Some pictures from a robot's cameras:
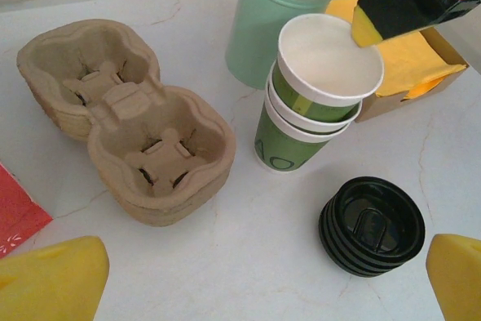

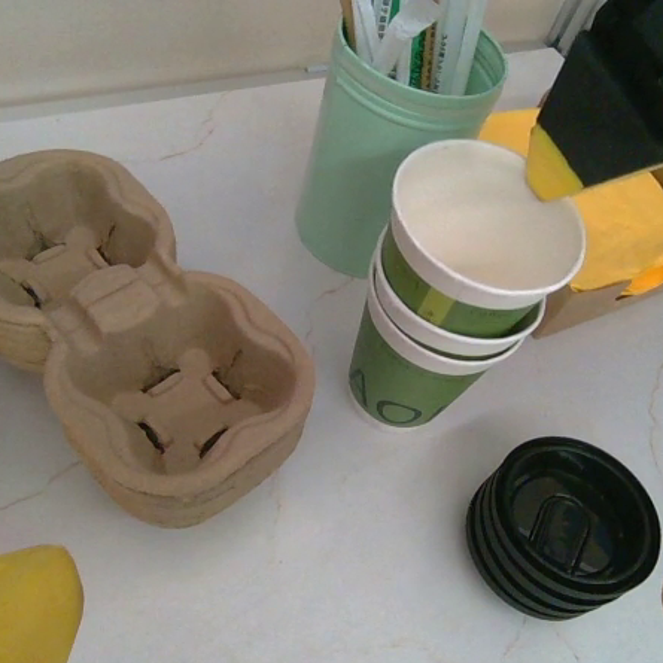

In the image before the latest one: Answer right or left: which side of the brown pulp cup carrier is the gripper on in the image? Right.
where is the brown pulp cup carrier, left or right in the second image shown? Left.
